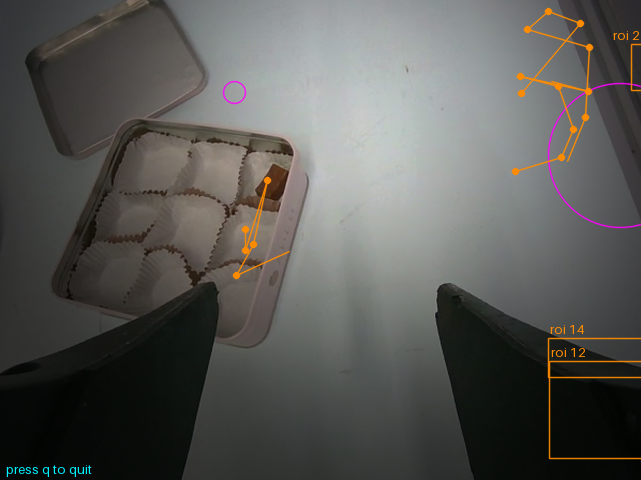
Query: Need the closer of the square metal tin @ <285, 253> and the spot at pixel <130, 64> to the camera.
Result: The square metal tin @ <285, 253>.
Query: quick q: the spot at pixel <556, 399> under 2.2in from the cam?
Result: No.
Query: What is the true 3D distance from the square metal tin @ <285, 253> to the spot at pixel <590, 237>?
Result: 10.3in.
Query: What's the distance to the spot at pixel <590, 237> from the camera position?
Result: 13.7in.
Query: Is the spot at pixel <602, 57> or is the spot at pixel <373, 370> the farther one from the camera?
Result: The spot at pixel <602, 57>.
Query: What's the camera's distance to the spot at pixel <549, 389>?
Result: 2.8in.
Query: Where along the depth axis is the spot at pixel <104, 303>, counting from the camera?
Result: 15.0in.
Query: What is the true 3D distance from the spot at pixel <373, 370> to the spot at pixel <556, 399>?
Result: 11.2in.
